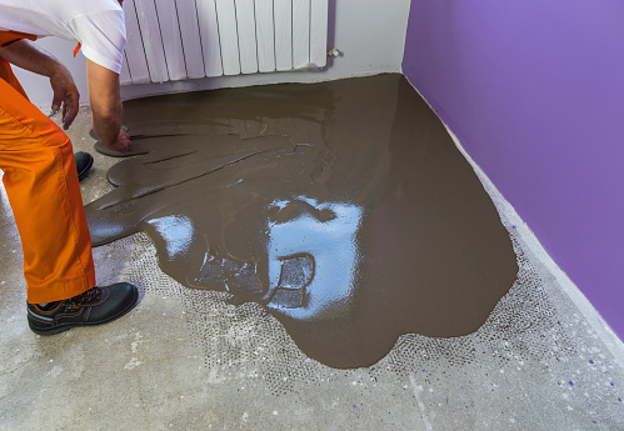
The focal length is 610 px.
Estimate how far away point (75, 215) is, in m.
1.426
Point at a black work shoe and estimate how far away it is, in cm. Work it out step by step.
Pixel: (83, 309)
Edge pixels: (29, 324), (138, 294)
Span in pixels = sqrt((138 - 29)**2 + (324 - 294)**2) = 113 px
Physical span ~ 28.0 cm
Depth = focal length * physical span / span in pixels = 610 * 28.0 / 113 = 151.2 cm
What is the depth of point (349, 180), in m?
1.989
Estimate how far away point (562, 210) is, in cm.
165.5
